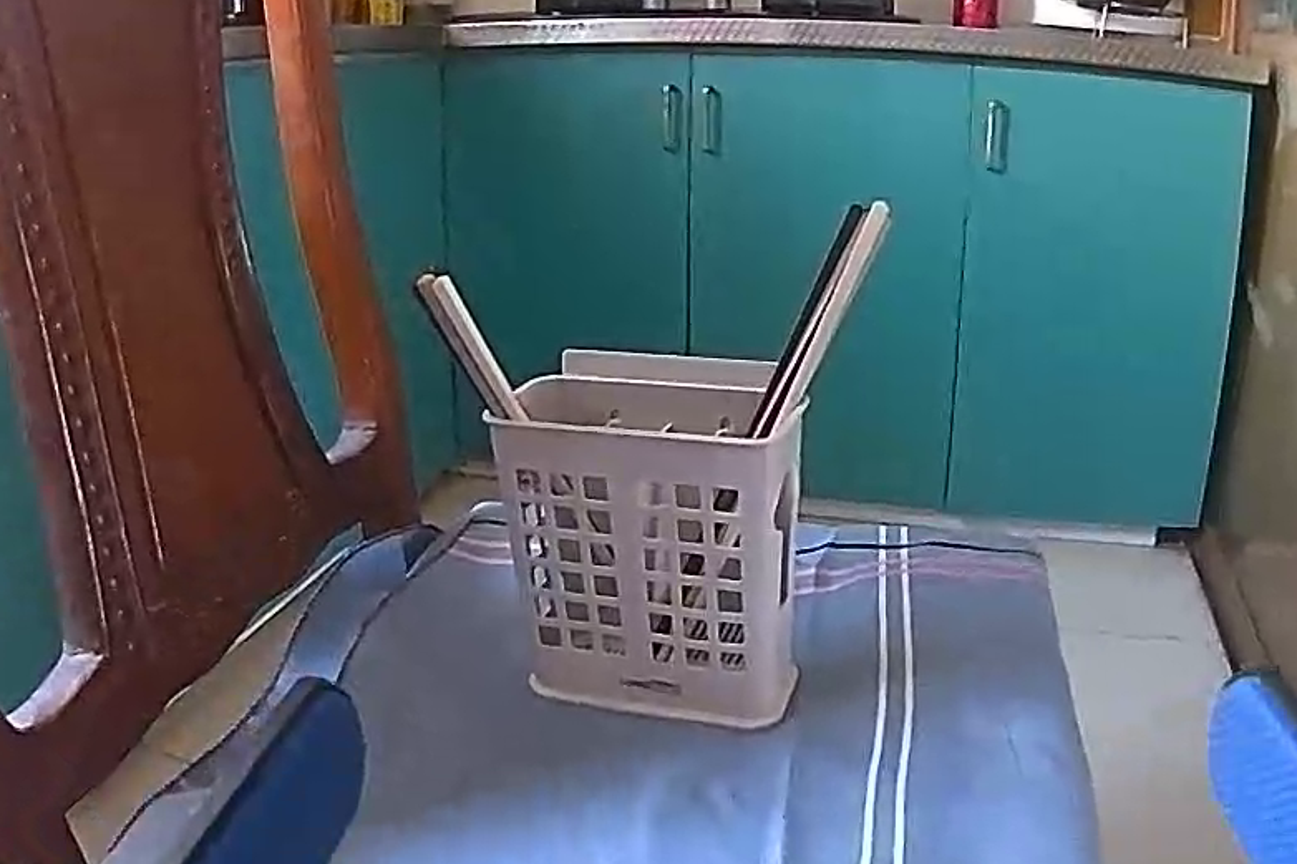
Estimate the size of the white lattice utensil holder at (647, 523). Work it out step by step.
Actual size ≈ 18.2 cm
Edge pixels: (639, 711), (648, 355)
Size in pixels = √((648 - 639)² + (711 - 355)²) = 356 px
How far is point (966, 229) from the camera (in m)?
1.482
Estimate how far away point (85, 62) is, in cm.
35.4
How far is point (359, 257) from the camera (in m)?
0.589
